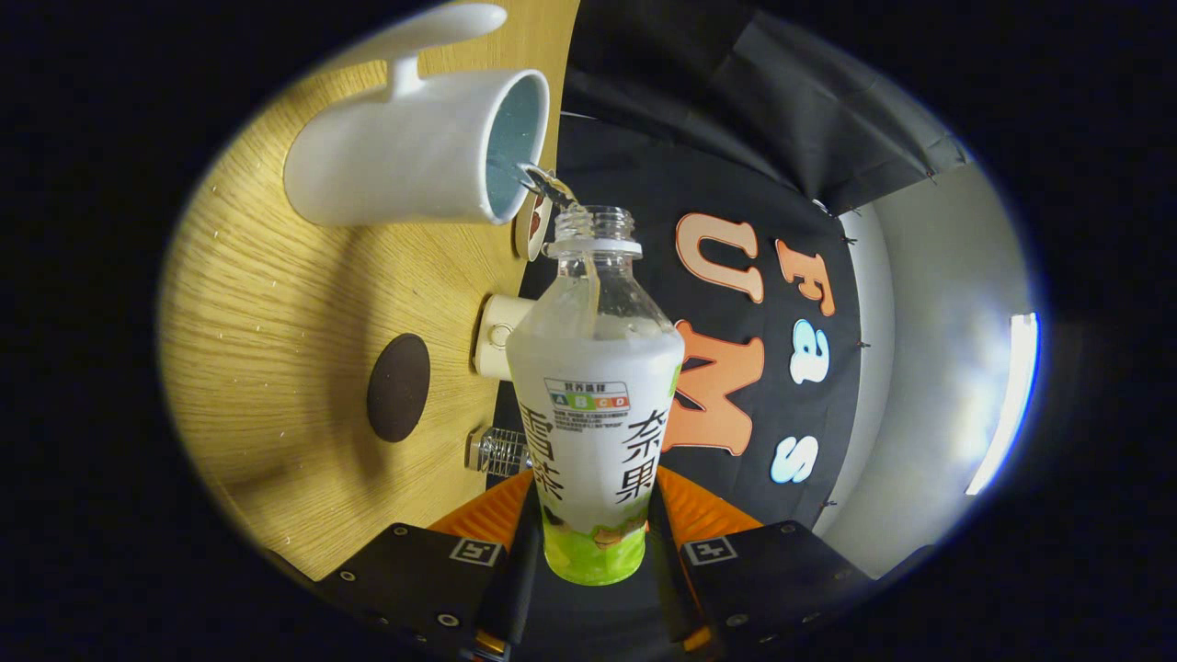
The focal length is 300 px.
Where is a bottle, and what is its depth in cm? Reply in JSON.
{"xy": [594, 343], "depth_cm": 7.7}
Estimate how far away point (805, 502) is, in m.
0.701
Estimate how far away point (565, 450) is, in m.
0.088
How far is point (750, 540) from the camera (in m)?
0.062
